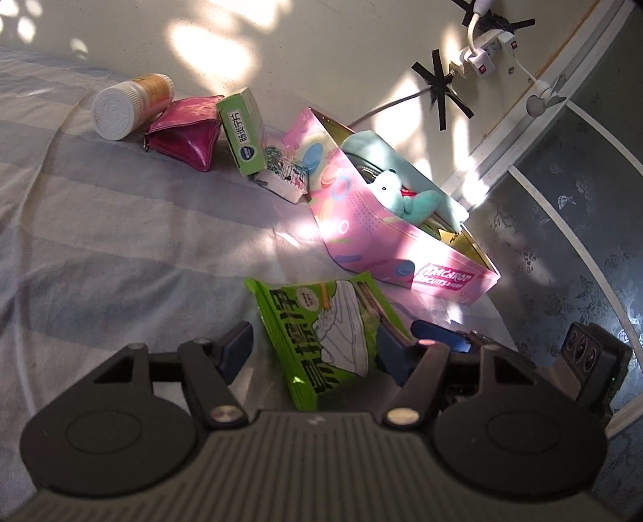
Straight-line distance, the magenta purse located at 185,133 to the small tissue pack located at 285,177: 4.4 in.
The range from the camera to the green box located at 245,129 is 9.8 in.
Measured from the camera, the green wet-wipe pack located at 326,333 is 7.1 in away.
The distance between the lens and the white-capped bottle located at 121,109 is 7.5 in.
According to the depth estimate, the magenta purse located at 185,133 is 9.4 in from the camera.
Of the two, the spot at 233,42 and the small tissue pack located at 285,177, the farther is the spot at 233,42.
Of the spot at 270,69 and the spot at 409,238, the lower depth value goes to the spot at 409,238.
